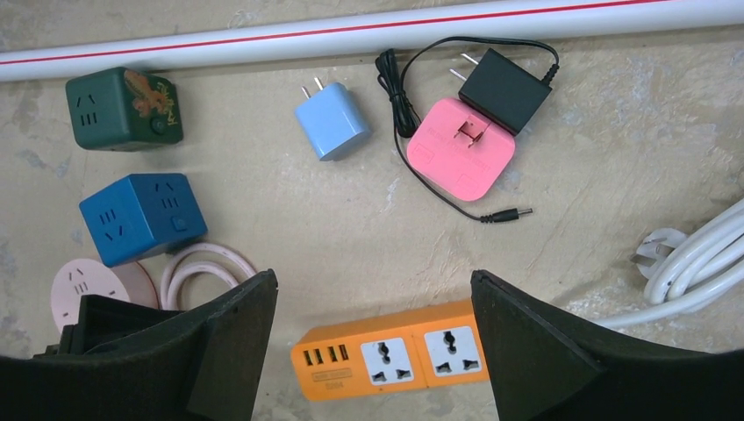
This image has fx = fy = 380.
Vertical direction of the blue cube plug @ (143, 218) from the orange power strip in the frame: up
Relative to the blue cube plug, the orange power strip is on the right in the image.
